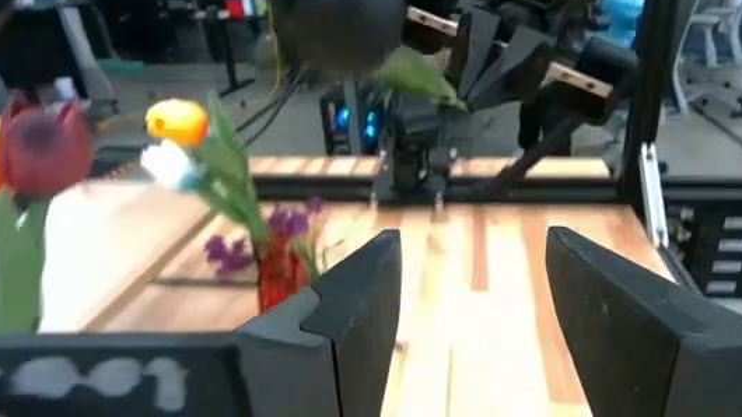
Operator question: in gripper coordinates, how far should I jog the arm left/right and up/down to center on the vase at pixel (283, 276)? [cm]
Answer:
left 18.0 cm / down 22.5 cm
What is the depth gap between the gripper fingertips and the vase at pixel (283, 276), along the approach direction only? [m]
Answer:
0.330 m
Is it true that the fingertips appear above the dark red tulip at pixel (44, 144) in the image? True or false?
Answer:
false
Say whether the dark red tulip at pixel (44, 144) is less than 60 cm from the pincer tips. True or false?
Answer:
true
